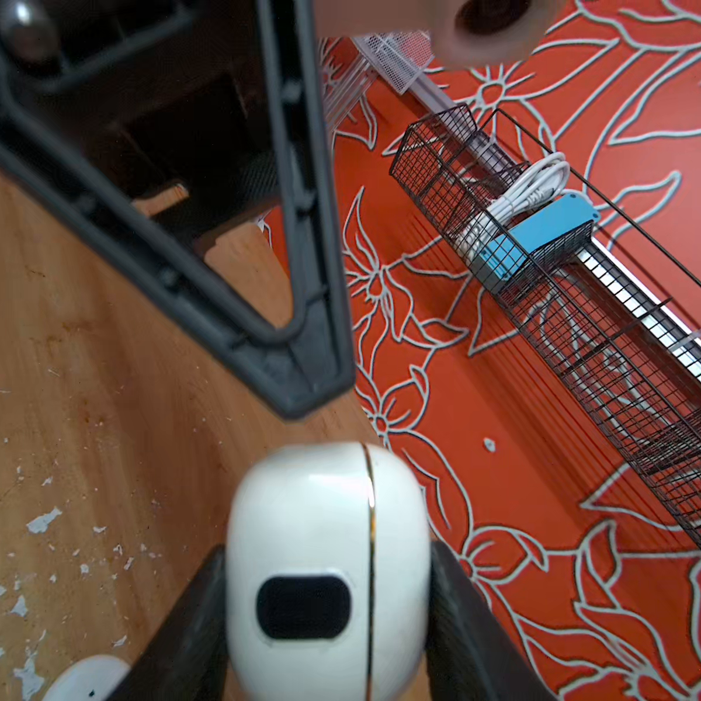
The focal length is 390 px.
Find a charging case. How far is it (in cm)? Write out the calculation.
Position in the image: (328, 544)
Opposite edges: (226, 572), (429, 572)
Span in the image = 429 - 226 = 203 px
Real span ≈ 4.3 cm
Distance from the camera = focal length × real span / span in the image = 390 × 4.3 / 203 = 8.3 cm
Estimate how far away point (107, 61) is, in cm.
6.2
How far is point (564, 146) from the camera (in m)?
0.560
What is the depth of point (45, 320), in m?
0.332
